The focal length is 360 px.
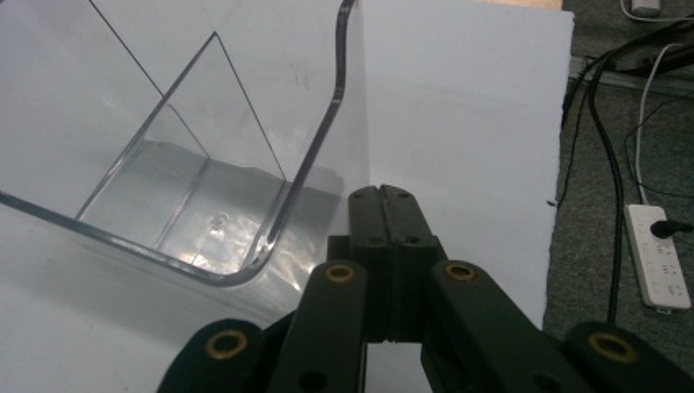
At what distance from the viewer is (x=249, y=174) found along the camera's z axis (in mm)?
169

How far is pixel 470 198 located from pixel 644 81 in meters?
1.159

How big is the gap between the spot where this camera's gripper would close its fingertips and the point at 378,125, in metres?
0.078

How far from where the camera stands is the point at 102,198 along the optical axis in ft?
0.557

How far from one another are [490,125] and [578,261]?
2.544 feet

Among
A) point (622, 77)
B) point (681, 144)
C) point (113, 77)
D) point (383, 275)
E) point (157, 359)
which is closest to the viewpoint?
point (383, 275)

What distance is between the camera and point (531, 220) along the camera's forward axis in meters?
0.146

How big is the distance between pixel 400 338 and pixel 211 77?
18.1 centimetres

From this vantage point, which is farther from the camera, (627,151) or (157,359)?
(627,151)

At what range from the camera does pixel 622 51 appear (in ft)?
3.203

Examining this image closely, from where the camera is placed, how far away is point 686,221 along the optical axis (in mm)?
783

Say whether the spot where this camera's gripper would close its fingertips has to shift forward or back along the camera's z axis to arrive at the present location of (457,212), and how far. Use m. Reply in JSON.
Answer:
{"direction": "forward", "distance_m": 0.039}

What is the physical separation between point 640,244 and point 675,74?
55.9 cm

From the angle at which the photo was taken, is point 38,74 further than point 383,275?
Yes

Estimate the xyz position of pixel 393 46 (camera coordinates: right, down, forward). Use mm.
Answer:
(27, -85, 199)

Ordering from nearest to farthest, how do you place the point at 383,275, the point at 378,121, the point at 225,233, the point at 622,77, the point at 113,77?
1. the point at 383,275
2. the point at 225,233
3. the point at 378,121
4. the point at 113,77
5. the point at 622,77

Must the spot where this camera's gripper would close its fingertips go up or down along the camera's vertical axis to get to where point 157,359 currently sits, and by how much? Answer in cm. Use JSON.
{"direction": "down", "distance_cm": 5.3}

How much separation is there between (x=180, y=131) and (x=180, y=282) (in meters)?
0.082

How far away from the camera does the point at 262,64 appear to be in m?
0.202

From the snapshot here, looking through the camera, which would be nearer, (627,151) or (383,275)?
(383,275)

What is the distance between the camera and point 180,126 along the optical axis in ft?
0.614

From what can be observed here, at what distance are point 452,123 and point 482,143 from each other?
0.017m

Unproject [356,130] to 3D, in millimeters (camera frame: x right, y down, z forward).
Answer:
(5, -33, 175)

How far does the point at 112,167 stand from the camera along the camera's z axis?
17.8cm

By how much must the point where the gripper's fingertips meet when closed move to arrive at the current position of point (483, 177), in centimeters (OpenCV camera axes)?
(5.2, -1.7, 4.5)

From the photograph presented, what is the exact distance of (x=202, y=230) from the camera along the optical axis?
158mm

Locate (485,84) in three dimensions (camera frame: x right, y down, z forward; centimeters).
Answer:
(7.1, -5.8, 18.1)
